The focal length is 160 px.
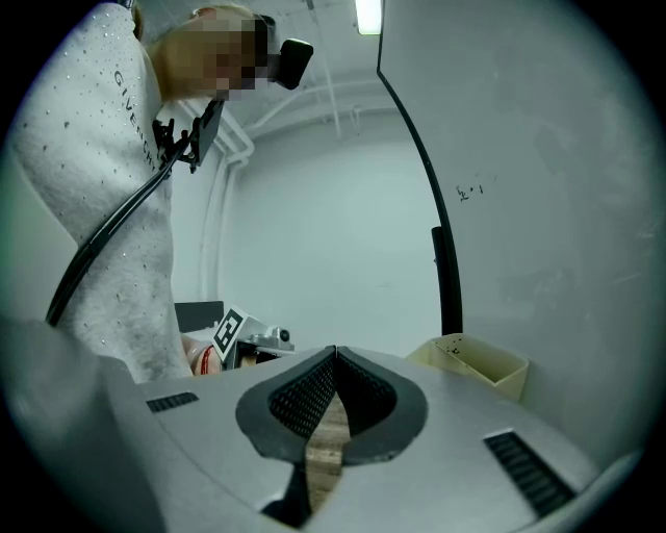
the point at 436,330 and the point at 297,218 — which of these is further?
the point at 297,218

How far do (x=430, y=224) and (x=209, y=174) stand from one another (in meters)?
2.715

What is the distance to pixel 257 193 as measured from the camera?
1.873m

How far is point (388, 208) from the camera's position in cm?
158.0

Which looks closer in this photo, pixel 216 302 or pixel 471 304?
pixel 471 304

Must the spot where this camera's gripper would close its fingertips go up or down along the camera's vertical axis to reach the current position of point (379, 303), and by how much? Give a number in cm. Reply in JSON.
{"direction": "down", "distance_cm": 31.4}

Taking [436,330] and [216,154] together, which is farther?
[216,154]

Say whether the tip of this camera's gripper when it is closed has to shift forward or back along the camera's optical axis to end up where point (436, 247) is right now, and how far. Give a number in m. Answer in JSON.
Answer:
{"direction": "forward", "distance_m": 0.136}

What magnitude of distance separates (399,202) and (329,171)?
0.913 m

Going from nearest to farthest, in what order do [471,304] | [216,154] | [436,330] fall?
[471,304], [436,330], [216,154]

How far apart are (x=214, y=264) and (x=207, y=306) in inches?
20.88

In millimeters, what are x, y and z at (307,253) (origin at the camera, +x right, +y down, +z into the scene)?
(-278, -135, 1658)

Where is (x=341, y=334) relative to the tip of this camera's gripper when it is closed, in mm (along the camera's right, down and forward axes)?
(91, 641, 1409)

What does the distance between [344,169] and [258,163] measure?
130.7cm

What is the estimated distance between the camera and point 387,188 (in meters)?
1.609

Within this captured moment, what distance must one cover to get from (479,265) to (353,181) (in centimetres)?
181.3

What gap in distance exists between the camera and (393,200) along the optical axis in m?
1.582

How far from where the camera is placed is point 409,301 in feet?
4.741

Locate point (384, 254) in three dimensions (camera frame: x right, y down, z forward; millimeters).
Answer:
(511, -117, 1532)

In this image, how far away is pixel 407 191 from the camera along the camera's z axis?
157.3cm

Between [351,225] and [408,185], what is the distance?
0.824 metres

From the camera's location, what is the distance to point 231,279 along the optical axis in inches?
69.15

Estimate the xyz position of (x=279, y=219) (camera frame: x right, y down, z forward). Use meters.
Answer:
(-0.640, -0.556, 1.764)

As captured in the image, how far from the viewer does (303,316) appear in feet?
5.223

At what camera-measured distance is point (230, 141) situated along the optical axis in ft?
4.858

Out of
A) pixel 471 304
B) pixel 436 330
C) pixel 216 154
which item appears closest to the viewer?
pixel 471 304

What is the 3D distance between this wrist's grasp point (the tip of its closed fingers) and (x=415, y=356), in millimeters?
165
